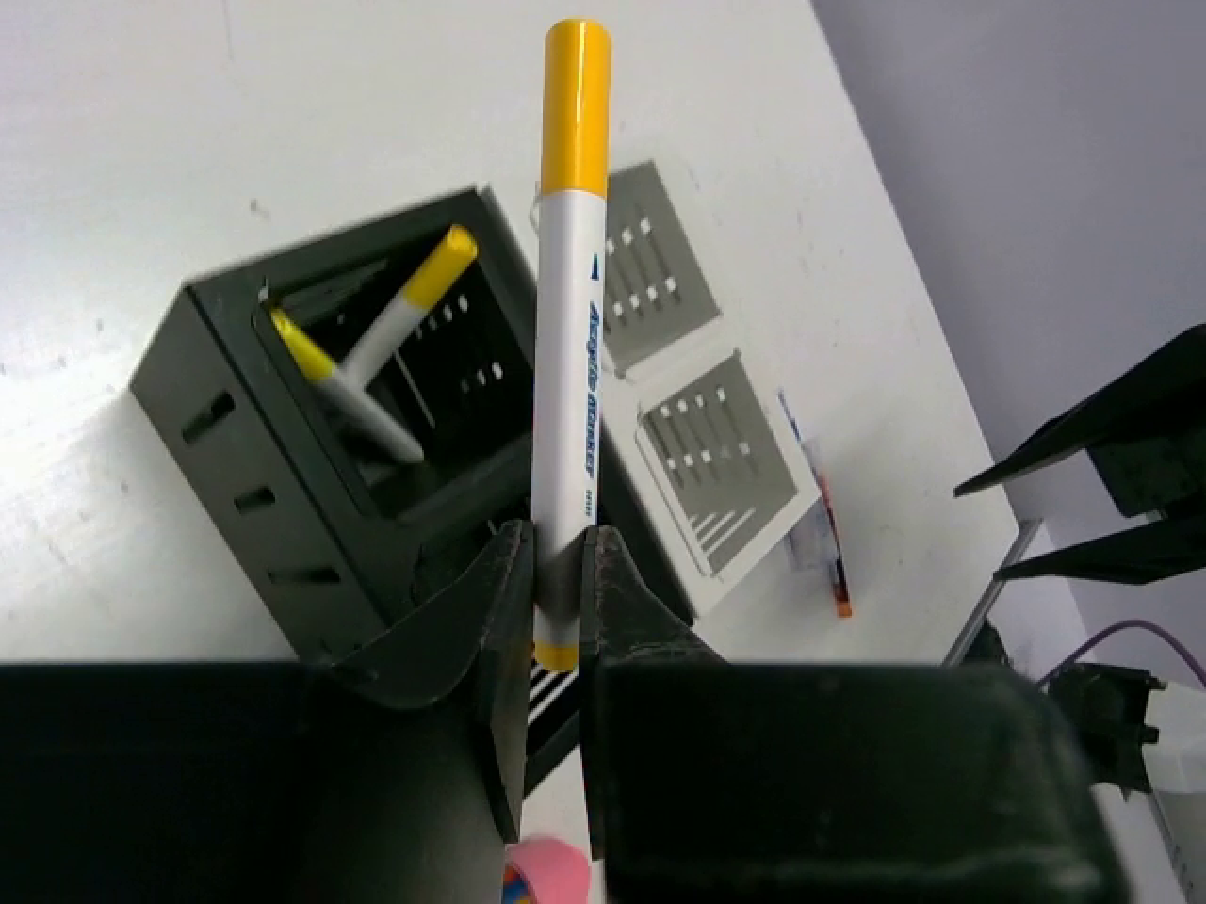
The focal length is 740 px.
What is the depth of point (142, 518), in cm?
29.7
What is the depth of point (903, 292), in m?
0.714
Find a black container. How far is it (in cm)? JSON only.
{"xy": [345, 537], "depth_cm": 21.8}
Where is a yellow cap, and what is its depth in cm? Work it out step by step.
Location: (575, 46)
Endpoints: (542, 107), (606, 108)
Size in the image = √((606 − 542)² + (108 − 107)²) = 64 px
Real size ≈ 1.2 cm
Depth = focal length × real size / size in the image = 740 × 1.2 / 64 = 13.9 cm
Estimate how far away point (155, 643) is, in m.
0.294
